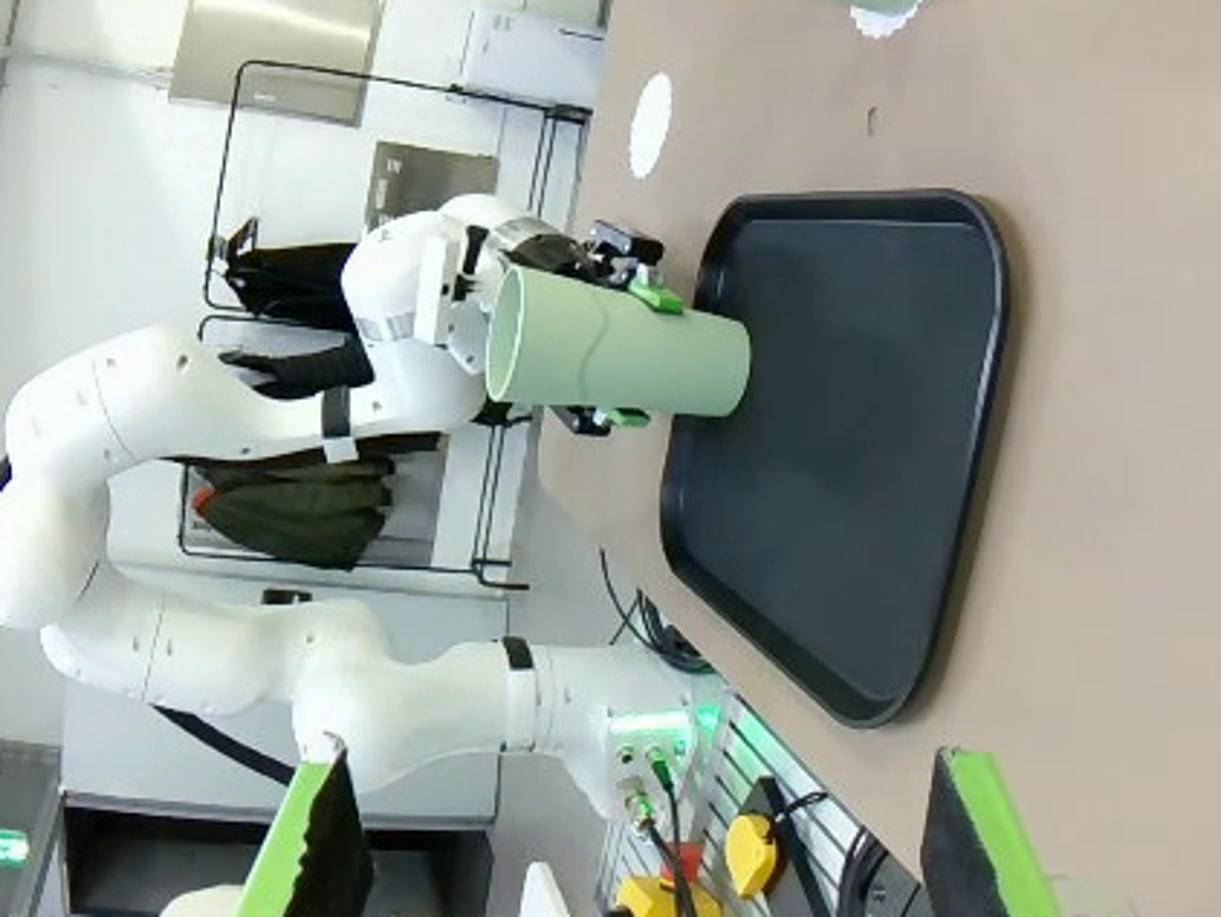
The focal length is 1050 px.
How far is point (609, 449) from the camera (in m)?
0.93
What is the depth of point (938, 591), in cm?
44.9
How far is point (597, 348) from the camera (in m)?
0.64
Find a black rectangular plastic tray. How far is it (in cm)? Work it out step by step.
Location: (817, 501)
Edges: (788, 673), (871, 194)
Apparent size = √((871 − 788)² + (673 − 194)²) = 486 px
Physical size ≈ 26.5 cm
Depth = focal length × physical size ÷ apparent size = 1050 × 26.5 ÷ 486 = 57.3 cm
